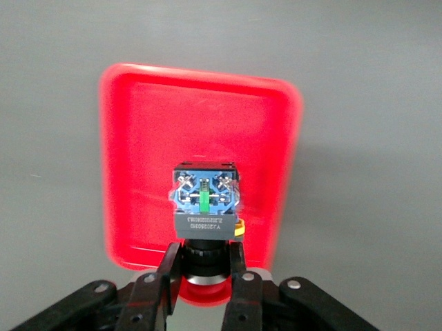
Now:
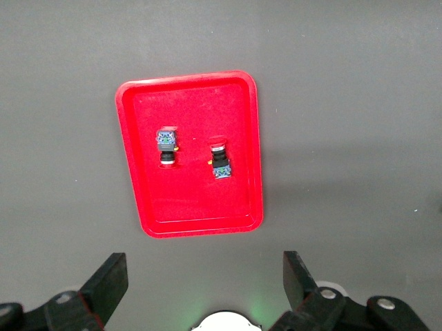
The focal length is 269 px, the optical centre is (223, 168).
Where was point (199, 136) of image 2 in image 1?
[203, 153]
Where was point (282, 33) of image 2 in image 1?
[347, 42]
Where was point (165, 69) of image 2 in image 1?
[179, 56]
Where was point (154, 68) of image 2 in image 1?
[164, 52]
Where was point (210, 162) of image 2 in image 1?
hidden
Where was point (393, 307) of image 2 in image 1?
on the gripper
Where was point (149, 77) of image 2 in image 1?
[155, 62]
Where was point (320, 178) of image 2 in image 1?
[345, 235]
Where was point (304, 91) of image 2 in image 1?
[355, 125]
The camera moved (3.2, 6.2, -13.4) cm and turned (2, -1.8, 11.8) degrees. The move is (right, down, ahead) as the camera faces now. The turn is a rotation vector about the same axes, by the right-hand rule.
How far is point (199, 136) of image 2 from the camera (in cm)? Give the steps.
Match in image 1: (203, 153)
Lens distortion: small
Corrected for the turn = (203, 153) rotated by (-2, 1.8, -11.8) degrees = (210, 166)
Disparity in y = 166 - 136 = 30 px
Pixels from centre = 166 - 168 = -2 px
Depth = (focal length * move down - pixels from centre * move ahead) / disparity = (269 * 6.2 - (-2) * (-13.4)) / 30 = (1667.8 - 26.8) / 30 = 1641 / 30 = 54.7 cm
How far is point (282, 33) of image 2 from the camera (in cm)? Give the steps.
Match in image 1: (347, 42)
Lens distortion: small
Corrected for the turn = (347, 42) rotated by (-2, 1.8, -11.8) degrees = (328, 28)
Disparity in x = 328 - 282 = 46 px
Pixels from centre = 328 - 223 = 105 px
Depth = (focal length * move right - pixels from centre * move ahead) / disparity = (269 * 3.2 - 105 * (-13.4)) / 46 = (860.8 - (-1407)) / 46 = 2267.8 / 46 = 49.3 cm
